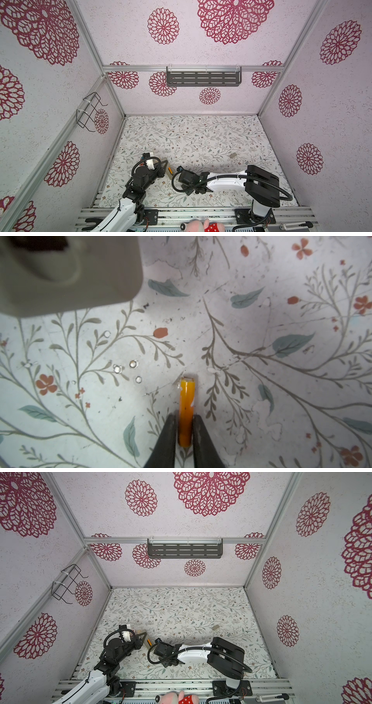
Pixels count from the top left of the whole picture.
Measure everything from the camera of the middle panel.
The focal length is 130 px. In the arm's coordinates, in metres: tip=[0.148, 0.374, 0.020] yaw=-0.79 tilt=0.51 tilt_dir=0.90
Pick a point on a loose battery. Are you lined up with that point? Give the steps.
Loose battery: pixel (186, 396)
Spot straight below the gripper: (182, 422)
Error right in the image ≈ 0.003 m
Error up in the image ≈ 0.019 m
Image right, in the arm's axes = (cos(yaw), sin(yaw)) = (cos(-0.79), sin(-0.79)) = (0.704, -0.710)
Image up, in the arm's axes = (-sin(yaw), cos(yaw)) = (0.710, 0.704)
Move = error right * image right + error up * image up = 0.003 * (0.704, -0.710) + 0.019 * (0.710, 0.704) = (0.016, 0.011) m
Goal = tip + move = (0.148, 0.374) + (0.016, 0.011) = (0.164, 0.385) m
Distance to move = sqrt(0.016^2 + 0.011^2) = 0.019 m
Lined up (within 0.02 m)? 0.019 < 0.02, so yes
